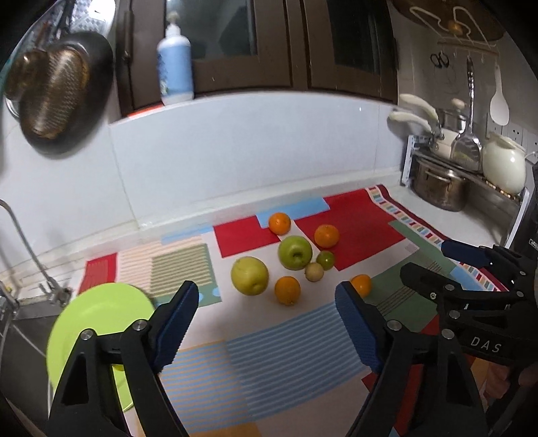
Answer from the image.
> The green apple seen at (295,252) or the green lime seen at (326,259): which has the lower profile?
The green lime
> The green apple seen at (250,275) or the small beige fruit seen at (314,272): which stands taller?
The green apple
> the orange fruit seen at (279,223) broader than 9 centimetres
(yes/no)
No
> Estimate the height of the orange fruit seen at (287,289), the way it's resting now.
2.8 centimetres
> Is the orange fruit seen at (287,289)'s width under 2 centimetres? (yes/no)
No
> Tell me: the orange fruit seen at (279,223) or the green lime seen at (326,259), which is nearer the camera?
The green lime
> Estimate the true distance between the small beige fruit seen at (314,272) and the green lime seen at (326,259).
3.1 centimetres
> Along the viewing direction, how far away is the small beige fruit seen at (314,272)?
26.8 centimetres
